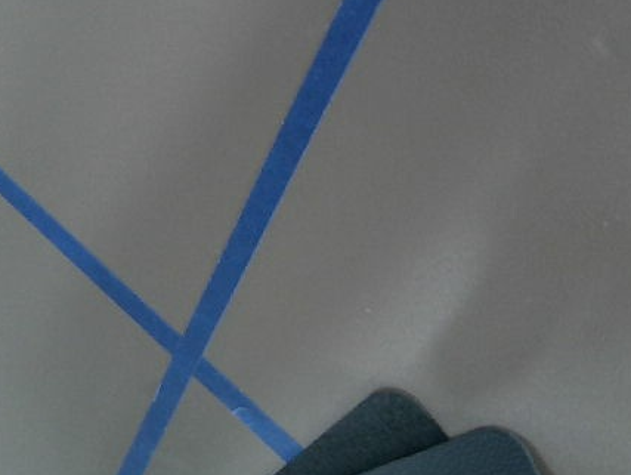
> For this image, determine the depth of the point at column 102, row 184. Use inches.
around 9.7 inches
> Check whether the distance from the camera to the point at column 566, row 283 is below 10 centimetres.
no
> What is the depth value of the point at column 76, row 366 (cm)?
around 28.1 centimetres
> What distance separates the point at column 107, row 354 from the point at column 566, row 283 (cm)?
around 17.9 centimetres
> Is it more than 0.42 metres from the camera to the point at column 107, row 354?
no
